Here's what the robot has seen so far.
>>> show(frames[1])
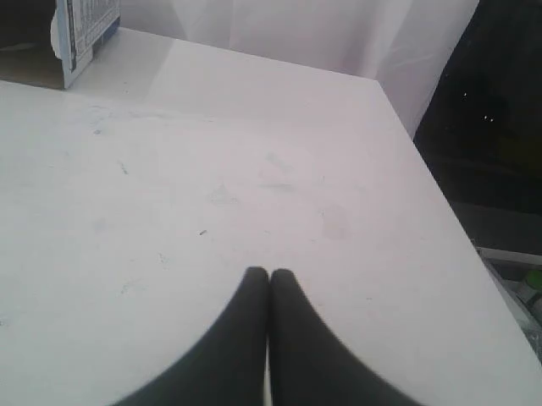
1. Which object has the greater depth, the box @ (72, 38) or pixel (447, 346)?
The farther one is the box @ (72, 38).
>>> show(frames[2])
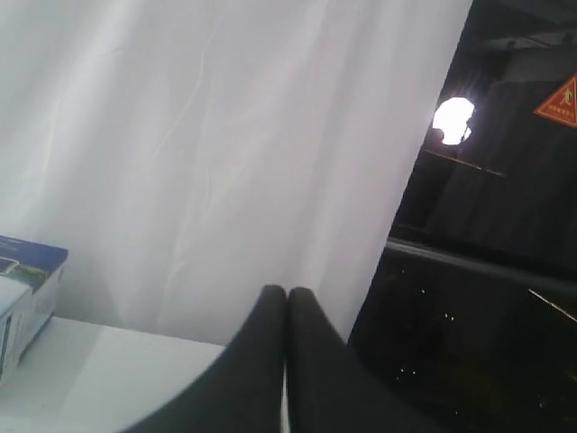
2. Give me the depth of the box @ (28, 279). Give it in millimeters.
Approximately 595 millimetres.
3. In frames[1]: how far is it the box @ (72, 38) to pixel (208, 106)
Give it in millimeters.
It comes to 166 millimetres.
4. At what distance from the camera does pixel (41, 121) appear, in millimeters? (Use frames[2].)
Approximately 720 millimetres.
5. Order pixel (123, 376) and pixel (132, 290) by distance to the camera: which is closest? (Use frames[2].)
Going with pixel (123, 376).
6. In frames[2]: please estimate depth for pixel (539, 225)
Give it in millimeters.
1446 millimetres, roughly.
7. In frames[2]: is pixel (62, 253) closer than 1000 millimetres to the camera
yes
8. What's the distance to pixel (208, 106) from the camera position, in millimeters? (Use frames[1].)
Its depth is about 517 millimetres.
